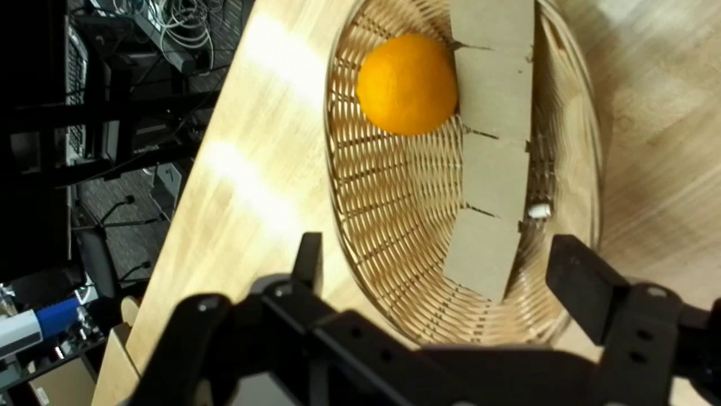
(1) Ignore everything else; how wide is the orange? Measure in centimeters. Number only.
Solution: 5.9
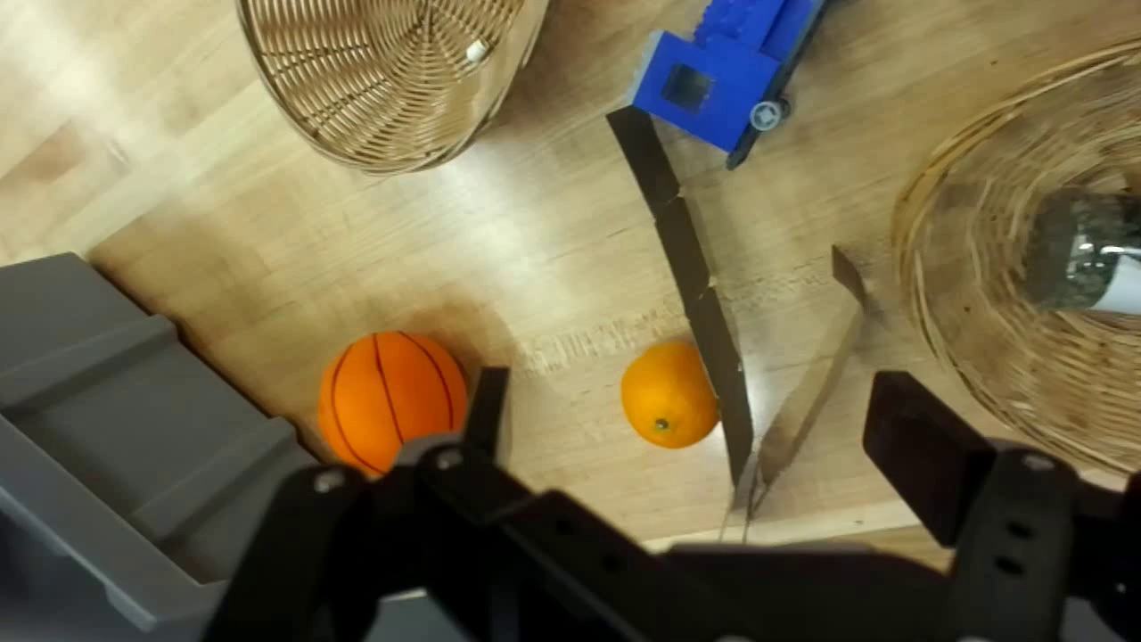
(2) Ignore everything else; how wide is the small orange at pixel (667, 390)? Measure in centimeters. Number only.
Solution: 4.6
